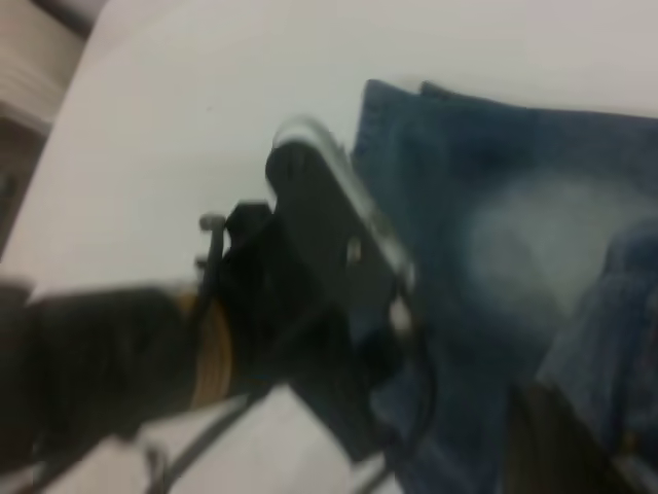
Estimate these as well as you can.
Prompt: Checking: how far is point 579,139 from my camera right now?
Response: 336 millimetres from the camera.

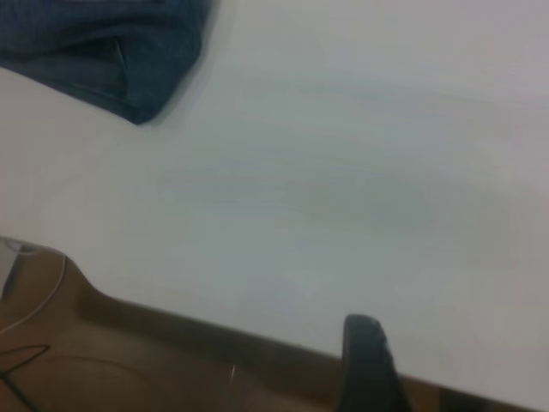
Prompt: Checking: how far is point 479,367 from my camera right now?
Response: 353 millimetres from the camera.

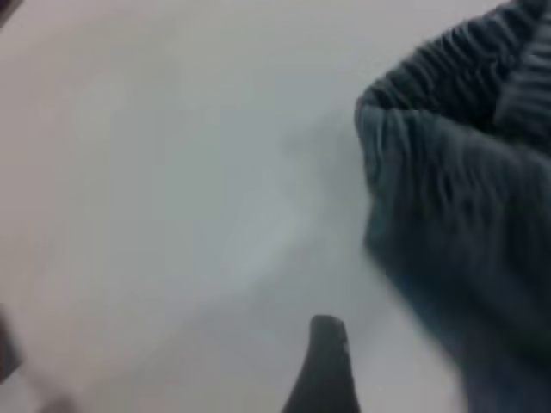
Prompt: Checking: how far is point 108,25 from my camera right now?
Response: 463 millimetres from the camera.

